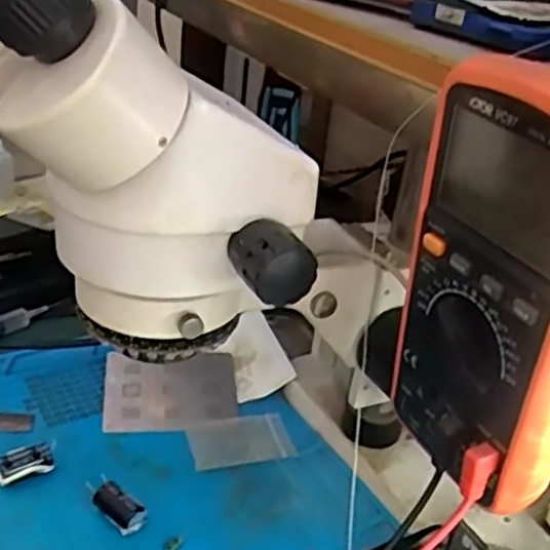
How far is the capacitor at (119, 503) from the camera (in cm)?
44.5
